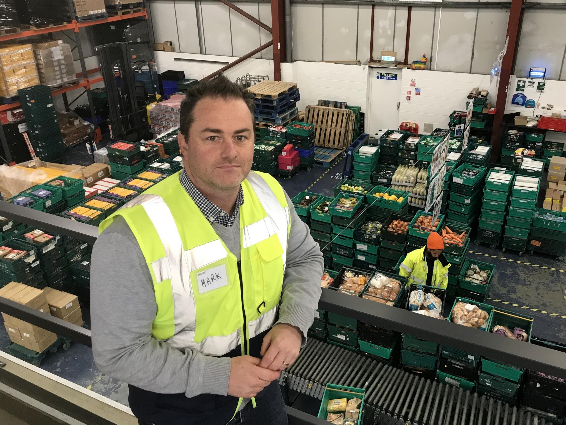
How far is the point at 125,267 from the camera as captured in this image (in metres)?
1.40

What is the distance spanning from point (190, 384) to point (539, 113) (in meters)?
13.8

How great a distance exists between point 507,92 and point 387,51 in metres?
3.67

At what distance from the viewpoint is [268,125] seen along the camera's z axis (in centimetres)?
1430

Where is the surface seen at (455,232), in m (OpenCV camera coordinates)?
(3.14, 0.36, 8.46)

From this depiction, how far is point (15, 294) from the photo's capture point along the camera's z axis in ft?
22.6

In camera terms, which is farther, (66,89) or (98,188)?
(66,89)

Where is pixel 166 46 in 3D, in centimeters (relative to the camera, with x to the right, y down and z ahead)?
(-444, -632, 1773)

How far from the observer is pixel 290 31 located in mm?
15328

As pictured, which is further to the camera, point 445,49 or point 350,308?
point 445,49

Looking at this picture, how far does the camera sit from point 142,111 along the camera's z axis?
15.5 meters

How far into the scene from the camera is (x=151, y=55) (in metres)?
17.9

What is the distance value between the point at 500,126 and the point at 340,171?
15.0 ft

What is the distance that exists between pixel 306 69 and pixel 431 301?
11.1 metres

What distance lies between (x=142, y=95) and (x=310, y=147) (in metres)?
6.42

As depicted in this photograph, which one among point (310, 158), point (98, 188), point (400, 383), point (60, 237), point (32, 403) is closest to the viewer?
point (32, 403)

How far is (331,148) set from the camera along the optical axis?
1499 cm

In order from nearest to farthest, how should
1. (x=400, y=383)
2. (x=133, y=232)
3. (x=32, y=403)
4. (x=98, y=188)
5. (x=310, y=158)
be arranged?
(x=133, y=232)
(x=32, y=403)
(x=400, y=383)
(x=98, y=188)
(x=310, y=158)

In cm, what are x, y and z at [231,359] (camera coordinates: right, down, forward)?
(-17, 49, 156)

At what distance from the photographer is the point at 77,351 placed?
711 centimetres

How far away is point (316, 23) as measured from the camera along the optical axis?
49.2 feet

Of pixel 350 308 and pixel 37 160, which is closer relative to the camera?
pixel 350 308

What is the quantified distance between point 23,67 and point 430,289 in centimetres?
1211
